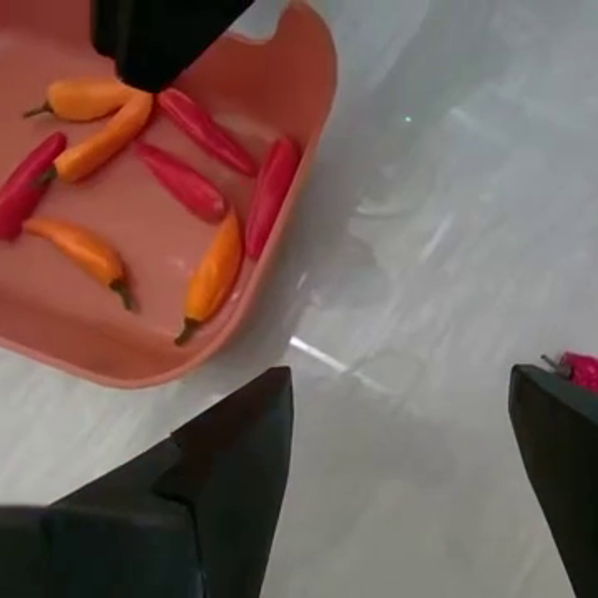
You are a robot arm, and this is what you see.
**Question:** How far is the basket @ (288, 75) displaced vertically from the end effector's aim, in the end effector frame?
**Answer:** 6.8 centimeters up

**Question:** If we only count the gripper's forward direction, how far is the basket @ (288, 75) from the fingertips?
**Answer:** roughly 13.6 centimeters

**Question:** How far must I translate sideways so my jaws align with the basket @ (288, 75)?
**Answer:** 3.5 centimeters left

